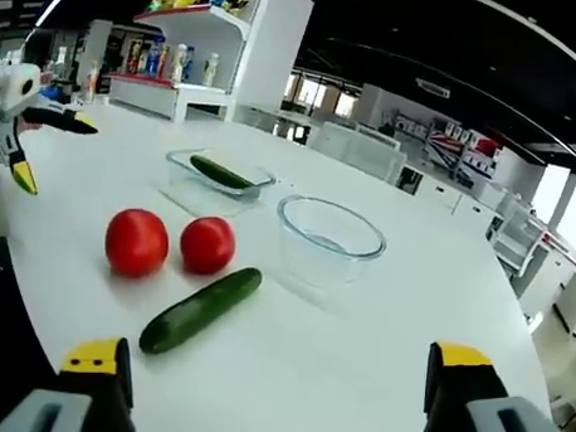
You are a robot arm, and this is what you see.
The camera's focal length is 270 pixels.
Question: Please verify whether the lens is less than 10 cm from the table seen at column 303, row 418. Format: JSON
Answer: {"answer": false}

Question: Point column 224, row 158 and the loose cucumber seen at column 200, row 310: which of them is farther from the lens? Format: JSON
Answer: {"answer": "point column 224, row 158"}

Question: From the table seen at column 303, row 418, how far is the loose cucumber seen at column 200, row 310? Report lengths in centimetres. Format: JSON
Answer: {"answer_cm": 13.3}

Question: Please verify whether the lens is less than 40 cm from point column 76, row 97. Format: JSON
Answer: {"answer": false}

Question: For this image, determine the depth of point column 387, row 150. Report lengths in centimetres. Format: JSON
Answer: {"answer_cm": 112.5}

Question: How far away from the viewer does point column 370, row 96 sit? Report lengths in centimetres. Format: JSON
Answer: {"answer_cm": 626.3}

